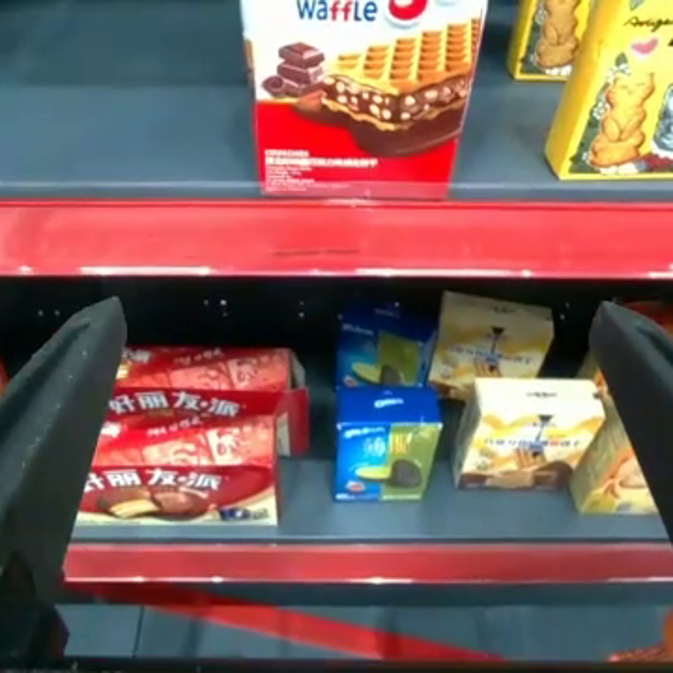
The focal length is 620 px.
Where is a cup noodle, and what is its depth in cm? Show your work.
Location: (361, 62)
Edge pixels: (257, 99), (468, 99)
Apparent size = 468 - 257 = 211 px
Physical size ≈ 9.6 cm
Distance = focal length × physical size / apparent size = 620 × 9.6 / 211 = 28.2 cm
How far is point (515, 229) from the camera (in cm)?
32.4
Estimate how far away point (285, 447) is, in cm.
68.5
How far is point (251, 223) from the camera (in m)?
0.321
